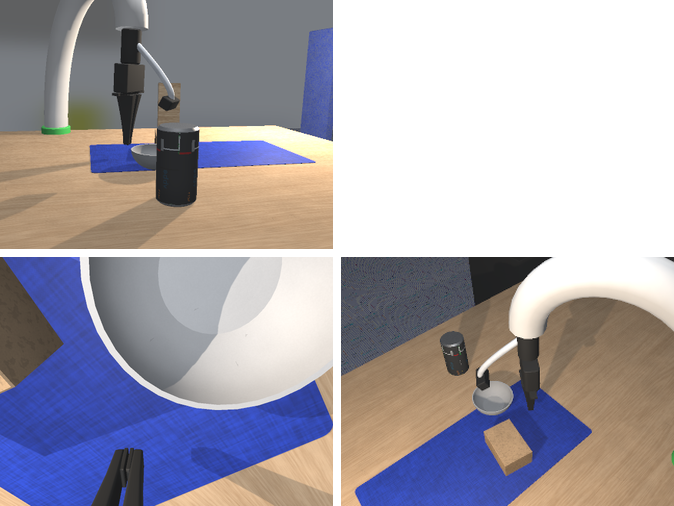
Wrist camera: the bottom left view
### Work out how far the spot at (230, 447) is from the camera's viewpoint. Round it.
7 inches

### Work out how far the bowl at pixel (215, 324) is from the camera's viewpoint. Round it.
5 inches

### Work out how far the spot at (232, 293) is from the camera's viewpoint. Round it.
5 inches

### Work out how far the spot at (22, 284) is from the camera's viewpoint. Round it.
5 inches

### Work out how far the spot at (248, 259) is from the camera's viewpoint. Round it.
4 inches

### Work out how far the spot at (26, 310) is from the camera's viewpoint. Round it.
4 inches

